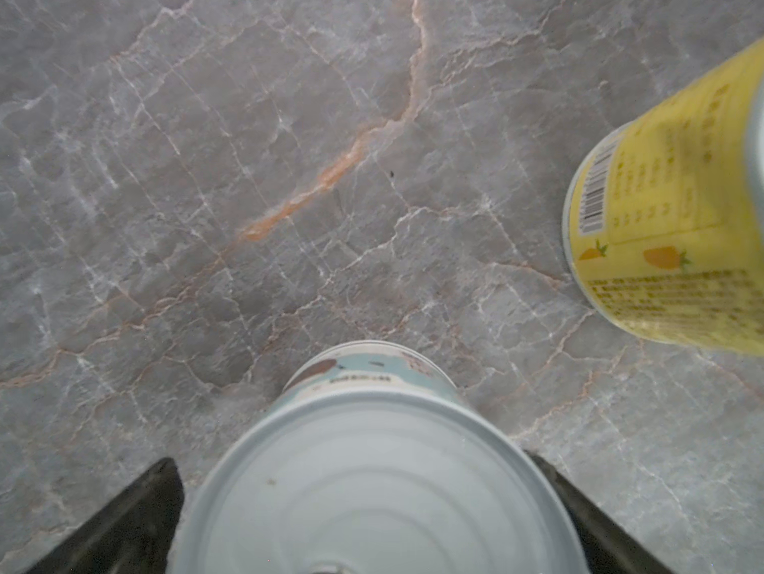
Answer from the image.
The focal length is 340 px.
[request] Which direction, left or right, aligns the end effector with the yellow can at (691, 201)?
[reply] right
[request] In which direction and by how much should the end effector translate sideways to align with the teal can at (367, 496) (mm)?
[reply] right: 4 millimetres
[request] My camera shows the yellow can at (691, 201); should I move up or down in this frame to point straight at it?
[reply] up
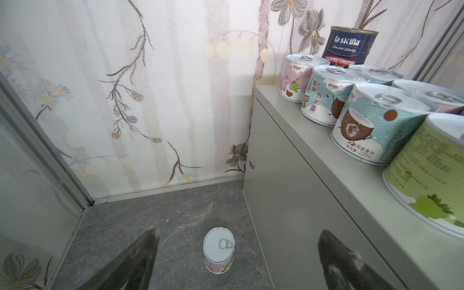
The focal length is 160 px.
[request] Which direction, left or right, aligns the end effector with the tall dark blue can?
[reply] right
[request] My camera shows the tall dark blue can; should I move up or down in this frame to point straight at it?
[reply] up
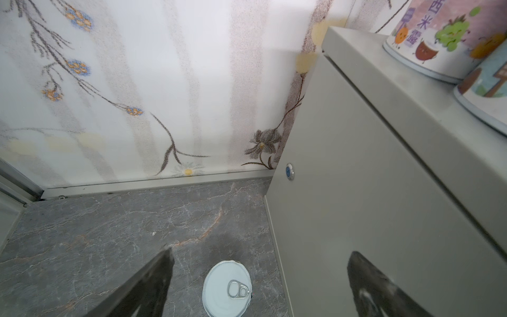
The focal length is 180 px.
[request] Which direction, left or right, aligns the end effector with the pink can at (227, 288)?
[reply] left
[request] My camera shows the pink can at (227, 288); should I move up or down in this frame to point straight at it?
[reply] down
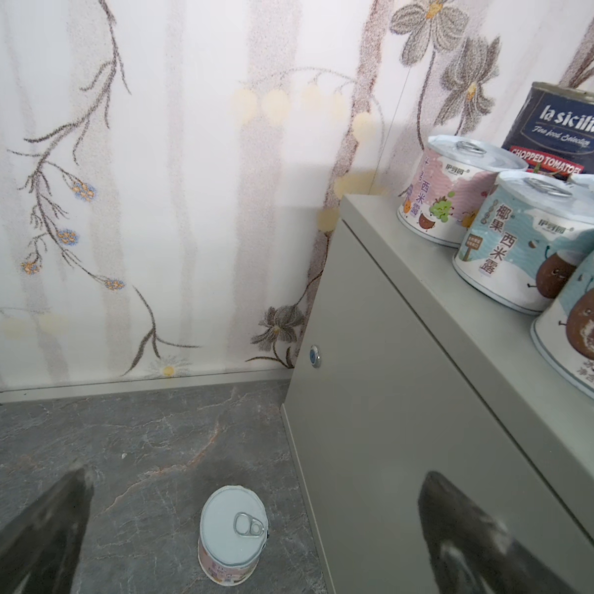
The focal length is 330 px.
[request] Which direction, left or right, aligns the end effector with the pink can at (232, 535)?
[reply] left
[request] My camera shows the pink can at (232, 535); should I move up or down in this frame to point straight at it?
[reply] down
